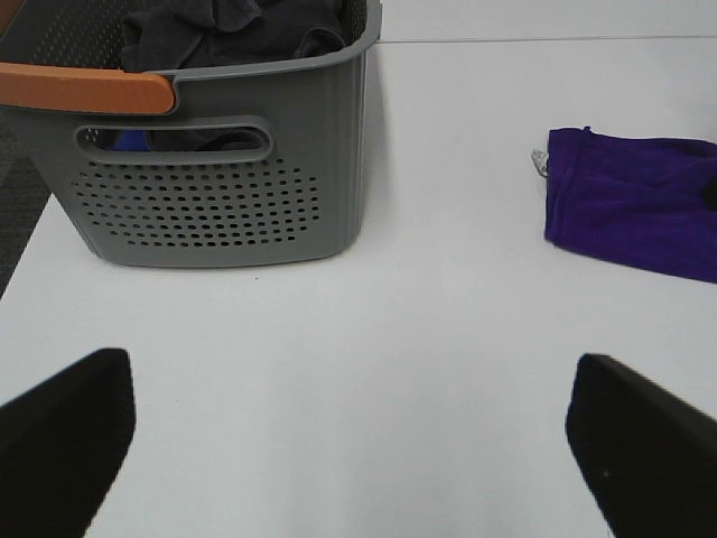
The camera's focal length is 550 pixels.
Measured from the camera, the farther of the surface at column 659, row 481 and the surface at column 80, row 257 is the surface at column 80, row 257.
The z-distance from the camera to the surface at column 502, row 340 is 40.5 centimeters.
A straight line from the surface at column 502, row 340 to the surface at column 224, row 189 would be 22.6 centimeters long.
